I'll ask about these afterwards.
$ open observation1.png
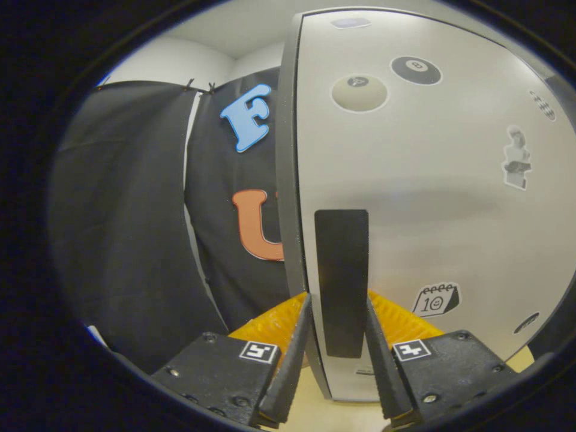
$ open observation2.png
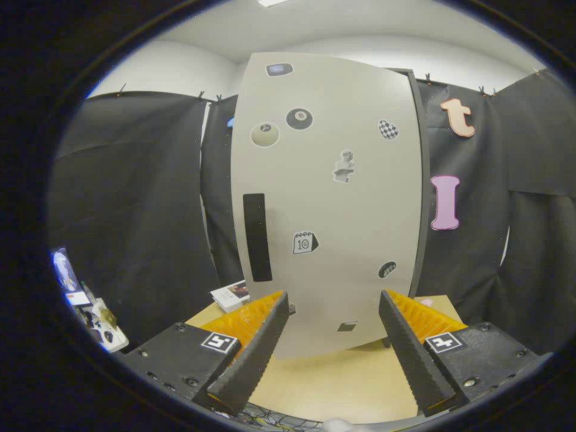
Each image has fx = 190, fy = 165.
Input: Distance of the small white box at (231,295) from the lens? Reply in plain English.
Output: The camera is 0.761 metres from the small white box at (231,295).
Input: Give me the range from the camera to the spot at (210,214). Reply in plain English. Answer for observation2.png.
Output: Looks like 1.135 metres.
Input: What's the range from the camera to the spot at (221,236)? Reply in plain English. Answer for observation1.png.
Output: I'd estimate 0.811 metres.
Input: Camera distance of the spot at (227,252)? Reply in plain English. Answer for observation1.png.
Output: It's about 0.808 metres away.
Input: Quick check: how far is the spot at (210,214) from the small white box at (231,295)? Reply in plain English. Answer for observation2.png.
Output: Close to 0.591 metres.
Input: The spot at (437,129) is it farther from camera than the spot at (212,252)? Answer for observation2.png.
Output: No
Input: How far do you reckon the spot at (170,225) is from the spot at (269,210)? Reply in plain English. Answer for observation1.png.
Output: It comes to 0.469 metres.
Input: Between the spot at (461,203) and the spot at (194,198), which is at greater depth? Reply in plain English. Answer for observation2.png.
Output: The spot at (194,198), by depth.
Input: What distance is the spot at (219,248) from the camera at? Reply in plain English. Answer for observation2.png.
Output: Depth: 1.160 metres.
